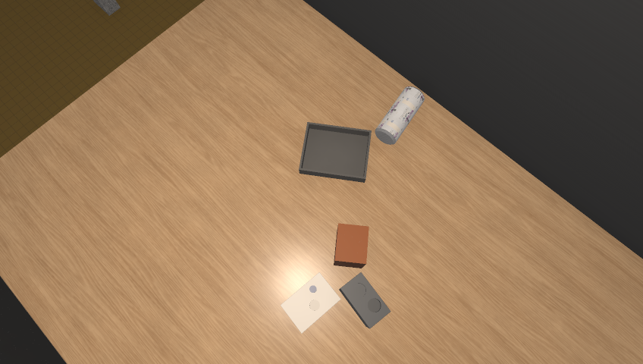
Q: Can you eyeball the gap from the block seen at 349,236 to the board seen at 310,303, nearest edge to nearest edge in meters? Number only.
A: 0.03
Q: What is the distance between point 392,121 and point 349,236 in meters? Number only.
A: 0.28
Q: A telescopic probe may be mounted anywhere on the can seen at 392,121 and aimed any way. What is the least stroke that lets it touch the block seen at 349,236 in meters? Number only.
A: 0.21
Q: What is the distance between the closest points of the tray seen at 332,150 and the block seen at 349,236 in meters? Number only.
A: 0.11
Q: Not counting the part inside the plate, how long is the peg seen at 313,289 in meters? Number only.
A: 0.01
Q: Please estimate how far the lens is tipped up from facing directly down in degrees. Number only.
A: 18
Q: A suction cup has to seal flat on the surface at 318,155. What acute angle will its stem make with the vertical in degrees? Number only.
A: 0
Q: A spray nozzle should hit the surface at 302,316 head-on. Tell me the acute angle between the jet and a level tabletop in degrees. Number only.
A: 90
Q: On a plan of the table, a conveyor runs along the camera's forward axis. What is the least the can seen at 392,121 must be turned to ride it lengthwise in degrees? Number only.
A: 36
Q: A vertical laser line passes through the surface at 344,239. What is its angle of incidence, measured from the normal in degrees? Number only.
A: 0
